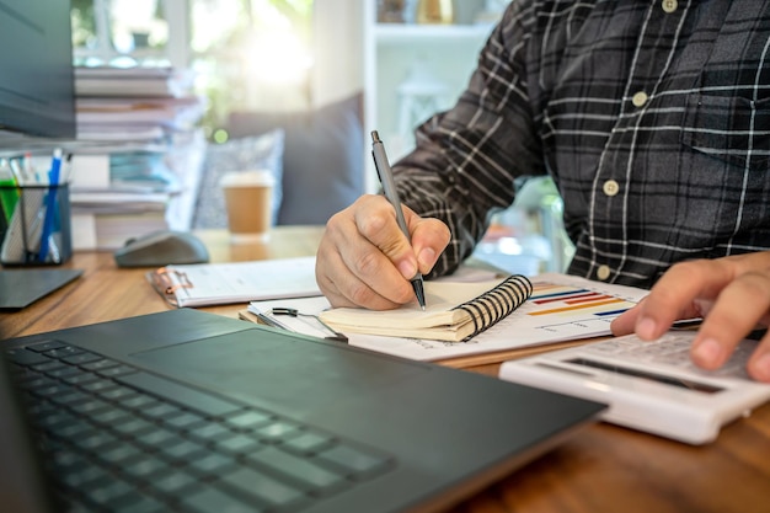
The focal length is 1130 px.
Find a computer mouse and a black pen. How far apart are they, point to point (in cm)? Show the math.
Computer mouse: pixel (161, 250), depth ≈ 121.1 cm
Black pen: pixel (395, 202), depth ≈ 90.5 cm
Difference in the image plane ≈ 24.9 cm
Depth difference = 121.1 − 90.5 = 30.6 cm
Distance = √(difference in the image plane² + depth difference²) = √(24.9² + 30.6²) = 39.5 cm
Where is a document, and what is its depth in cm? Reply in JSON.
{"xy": [503, 340], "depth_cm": 79.1}
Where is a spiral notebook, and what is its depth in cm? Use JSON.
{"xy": [439, 311], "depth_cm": 82.3}
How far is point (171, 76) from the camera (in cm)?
141.0
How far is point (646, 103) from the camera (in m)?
1.095
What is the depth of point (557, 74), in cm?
119.6
